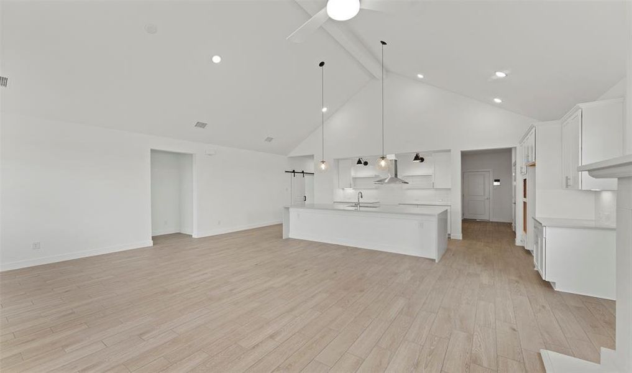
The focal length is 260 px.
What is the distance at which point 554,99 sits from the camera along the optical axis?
452 cm

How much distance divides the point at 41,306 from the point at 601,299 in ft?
21.3

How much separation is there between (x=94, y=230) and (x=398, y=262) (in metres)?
5.95

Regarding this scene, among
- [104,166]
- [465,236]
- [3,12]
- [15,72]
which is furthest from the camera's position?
[465,236]

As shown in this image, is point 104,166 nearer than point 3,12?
No

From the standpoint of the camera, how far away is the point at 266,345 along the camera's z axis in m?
2.21

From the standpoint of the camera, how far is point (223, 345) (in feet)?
7.32

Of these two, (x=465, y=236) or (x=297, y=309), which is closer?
(x=297, y=309)

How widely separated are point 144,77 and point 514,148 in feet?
26.8

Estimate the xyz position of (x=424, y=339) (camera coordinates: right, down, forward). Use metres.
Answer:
(0.95, 1.34, 2.29)

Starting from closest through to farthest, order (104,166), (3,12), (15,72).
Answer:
(3,12)
(15,72)
(104,166)

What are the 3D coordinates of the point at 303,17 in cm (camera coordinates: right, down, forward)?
(-21, -292, 448)

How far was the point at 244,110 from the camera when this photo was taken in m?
6.43

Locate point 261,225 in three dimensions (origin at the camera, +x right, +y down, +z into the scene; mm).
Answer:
(-1851, 1330, 8906)

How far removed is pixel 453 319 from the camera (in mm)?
2611

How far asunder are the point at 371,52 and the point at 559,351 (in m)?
5.96

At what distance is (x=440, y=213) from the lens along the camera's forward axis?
489 cm

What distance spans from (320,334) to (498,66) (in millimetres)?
4488

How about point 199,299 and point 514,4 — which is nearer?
point 514,4

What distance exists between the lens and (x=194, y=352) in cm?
213

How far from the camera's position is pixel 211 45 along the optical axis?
4.38 m

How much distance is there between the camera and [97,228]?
207 inches

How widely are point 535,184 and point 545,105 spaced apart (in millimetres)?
1781
